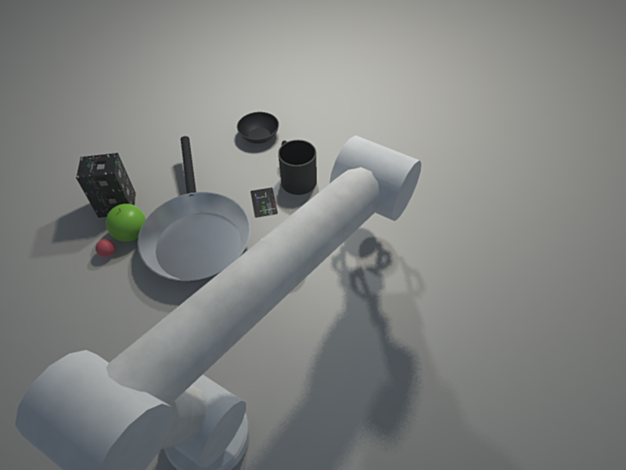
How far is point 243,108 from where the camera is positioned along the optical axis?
1.389 m

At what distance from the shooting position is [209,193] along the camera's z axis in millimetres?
1134

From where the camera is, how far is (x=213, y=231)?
1.118m

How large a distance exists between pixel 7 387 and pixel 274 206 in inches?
25.01

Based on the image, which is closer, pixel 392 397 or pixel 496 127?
pixel 392 397

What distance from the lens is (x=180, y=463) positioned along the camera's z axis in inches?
31.17

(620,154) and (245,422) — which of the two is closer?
(245,422)

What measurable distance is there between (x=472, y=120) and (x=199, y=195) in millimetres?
751

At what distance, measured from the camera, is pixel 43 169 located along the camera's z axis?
1.256 meters

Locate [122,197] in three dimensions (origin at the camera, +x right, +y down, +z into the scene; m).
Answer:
(-0.426, -0.085, 1.112)

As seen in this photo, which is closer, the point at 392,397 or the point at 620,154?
the point at 392,397

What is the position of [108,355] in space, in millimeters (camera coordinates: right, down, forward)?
(-389, 228, 945)

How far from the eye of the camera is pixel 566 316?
3.203 feet

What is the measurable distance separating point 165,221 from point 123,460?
0.687 m

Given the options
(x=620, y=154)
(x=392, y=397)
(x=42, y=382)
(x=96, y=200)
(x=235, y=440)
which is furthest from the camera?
(x=620, y=154)

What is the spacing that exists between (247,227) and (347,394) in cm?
41.0

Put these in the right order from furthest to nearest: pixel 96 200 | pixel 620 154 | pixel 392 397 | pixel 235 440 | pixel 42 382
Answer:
pixel 620 154 > pixel 96 200 > pixel 392 397 > pixel 235 440 > pixel 42 382

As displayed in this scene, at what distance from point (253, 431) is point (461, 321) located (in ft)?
1.452

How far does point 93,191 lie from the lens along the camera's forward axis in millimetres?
1087

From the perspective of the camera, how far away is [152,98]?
56.13 inches

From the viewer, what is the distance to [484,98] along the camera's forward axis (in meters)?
1.396

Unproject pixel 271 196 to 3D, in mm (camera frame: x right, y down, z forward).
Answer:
(-98, -92, 1184)

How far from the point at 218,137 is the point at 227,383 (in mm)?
676
